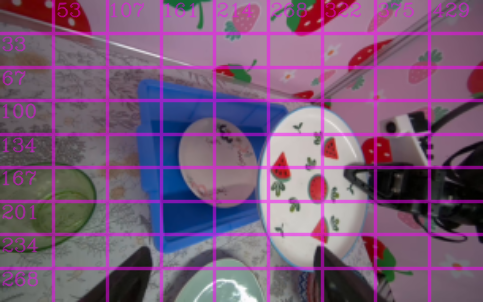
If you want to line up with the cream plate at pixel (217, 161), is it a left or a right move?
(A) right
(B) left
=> B
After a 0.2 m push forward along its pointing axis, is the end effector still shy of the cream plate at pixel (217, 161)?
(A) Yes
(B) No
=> A
